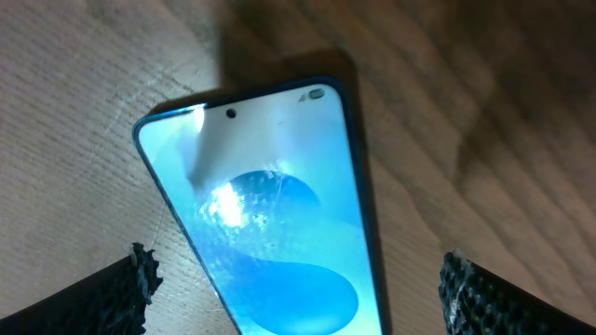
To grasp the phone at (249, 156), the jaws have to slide left.
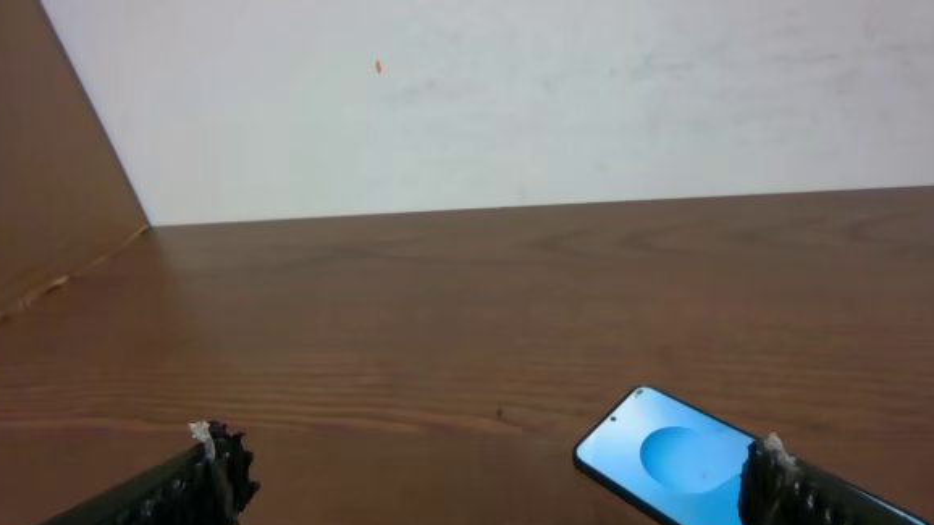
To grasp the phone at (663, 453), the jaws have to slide right.
